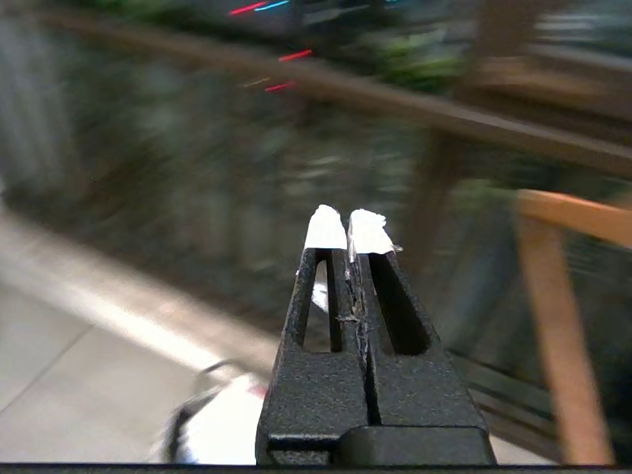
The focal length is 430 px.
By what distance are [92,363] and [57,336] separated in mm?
197

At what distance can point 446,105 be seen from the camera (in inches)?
26.87

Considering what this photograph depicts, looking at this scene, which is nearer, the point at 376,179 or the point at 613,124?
the point at 613,124

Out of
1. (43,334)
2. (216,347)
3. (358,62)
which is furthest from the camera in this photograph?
(43,334)

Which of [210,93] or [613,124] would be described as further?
[210,93]

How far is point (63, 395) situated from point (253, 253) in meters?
0.87

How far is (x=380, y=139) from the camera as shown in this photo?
0.79 meters

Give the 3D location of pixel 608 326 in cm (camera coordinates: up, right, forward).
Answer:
(-17.8, 58.3, 85.0)

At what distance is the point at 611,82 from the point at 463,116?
0.20 meters

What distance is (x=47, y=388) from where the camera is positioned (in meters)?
1.42

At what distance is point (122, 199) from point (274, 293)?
52.5 cm

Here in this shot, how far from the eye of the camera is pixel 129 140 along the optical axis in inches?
42.01

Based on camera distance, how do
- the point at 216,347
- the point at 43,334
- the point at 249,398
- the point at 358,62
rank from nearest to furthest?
1. the point at 358,62
2. the point at 249,398
3. the point at 216,347
4. the point at 43,334

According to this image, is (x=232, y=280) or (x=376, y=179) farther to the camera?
(x=232, y=280)

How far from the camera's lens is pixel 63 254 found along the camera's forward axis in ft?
4.91

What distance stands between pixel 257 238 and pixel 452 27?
0.67 m

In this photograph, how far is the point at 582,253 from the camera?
76.9 cm

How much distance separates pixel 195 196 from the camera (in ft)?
3.61

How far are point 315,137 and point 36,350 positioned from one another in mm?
1357

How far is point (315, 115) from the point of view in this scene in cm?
81.4

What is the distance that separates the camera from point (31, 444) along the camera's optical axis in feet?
4.21

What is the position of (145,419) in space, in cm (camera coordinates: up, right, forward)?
(-59.1, -55.2, 136.5)

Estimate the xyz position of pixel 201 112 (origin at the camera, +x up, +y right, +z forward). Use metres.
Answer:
(0.270, -0.247, 0.924)
